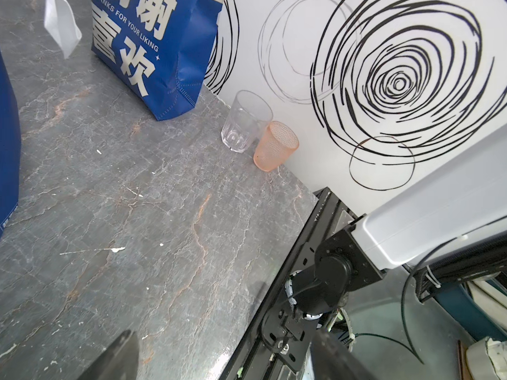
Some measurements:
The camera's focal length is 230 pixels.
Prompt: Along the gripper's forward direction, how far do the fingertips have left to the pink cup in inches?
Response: Estimated 15.5 inches.

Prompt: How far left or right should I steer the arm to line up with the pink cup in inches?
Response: 4.0 inches right, more or less.

